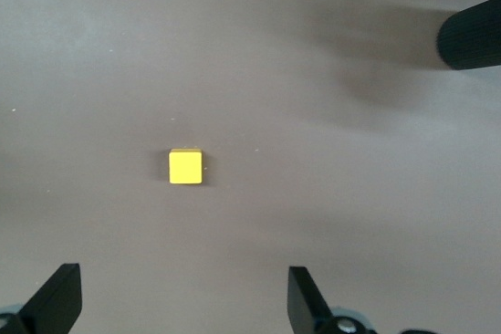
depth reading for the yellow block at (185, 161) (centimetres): 55.3
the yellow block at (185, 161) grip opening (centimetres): 5.1
